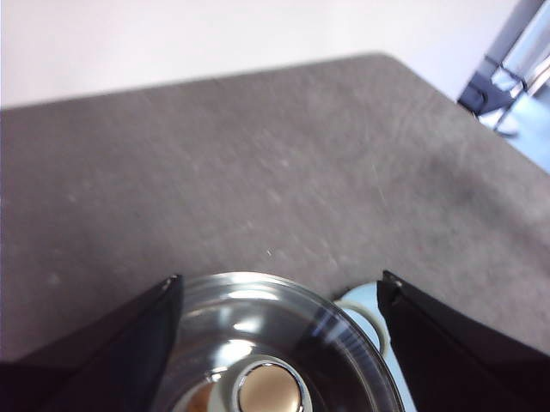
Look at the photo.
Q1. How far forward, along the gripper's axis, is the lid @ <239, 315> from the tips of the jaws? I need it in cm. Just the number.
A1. 19.0

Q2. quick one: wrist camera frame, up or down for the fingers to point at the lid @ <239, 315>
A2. down

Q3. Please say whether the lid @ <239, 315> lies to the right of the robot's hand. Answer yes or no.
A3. No

